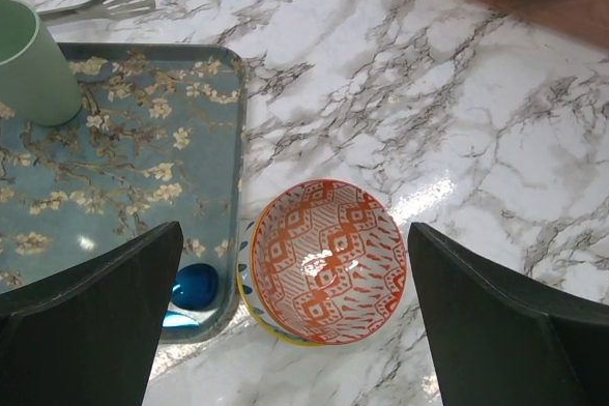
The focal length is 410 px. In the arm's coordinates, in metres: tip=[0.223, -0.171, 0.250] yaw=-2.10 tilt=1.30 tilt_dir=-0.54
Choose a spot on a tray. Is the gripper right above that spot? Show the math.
Tray: pixel (148, 155)
Where the gripper would land: (296, 301)
Offset right in the image: about -0.151 m
Offset up in the image: about 0.148 m
Image right, in the arm's axes = (cos(yaw), sin(yaw)) = (cos(-2.10), sin(-2.10)) = (-0.505, -0.863)
Image up, in the arm's axes = (-sin(yaw), cos(yaw)) = (0.863, -0.505)
Move = offset right * image right + offset up * image up = -0.151 * (-0.505, -0.863) + 0.148 * (0.863, -0.505) = (0.204, 0.056) m
New position = tip + move = (0.223, -0.171) + (0.204, 0.056) = (0.427, -0.115) m
Distance to move = sqrt(0.204^2 + 0.056^2) = 0.212 m
Lined up (within 0.02 m)? 0.212 >= 0.02, so no
